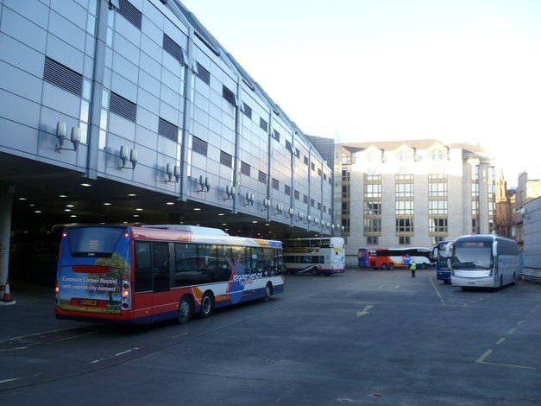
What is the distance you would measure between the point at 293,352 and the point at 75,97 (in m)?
12.9

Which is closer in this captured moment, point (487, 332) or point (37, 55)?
point (487, 332)

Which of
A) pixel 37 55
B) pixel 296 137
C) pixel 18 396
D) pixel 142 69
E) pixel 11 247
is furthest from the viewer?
pixel 296 137

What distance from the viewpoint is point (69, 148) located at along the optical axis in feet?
58.4

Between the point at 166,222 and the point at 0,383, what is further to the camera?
the point at 166,222

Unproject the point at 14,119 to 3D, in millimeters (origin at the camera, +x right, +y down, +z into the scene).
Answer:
(-8128, -2640, 15619)

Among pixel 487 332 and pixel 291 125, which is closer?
pixel 487 332

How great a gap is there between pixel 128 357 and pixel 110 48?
14.4 metres

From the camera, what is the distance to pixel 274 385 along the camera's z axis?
8.13 metres

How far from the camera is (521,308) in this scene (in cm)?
2015

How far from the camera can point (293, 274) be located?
2083 inches

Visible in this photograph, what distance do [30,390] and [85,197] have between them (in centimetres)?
1964

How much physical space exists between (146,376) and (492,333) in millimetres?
9772

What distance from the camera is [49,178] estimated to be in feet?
65.7

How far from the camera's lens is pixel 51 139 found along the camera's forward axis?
672 inches

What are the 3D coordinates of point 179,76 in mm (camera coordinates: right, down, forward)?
(-4791, -6684, 26066)

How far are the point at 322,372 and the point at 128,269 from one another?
242 inches

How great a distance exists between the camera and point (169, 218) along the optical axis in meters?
33.2

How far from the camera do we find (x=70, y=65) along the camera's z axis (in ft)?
59.4

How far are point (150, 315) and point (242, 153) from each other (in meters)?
22.7

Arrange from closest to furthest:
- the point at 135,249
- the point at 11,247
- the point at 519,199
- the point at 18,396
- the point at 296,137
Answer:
the point at 18,396
the point at 135,249
the point at 11,247
the point at 296,137
the point at 519,199

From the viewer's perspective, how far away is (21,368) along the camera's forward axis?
9.21 meters

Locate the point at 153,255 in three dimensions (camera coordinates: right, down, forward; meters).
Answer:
(-3.30, 1.47, 13.87)
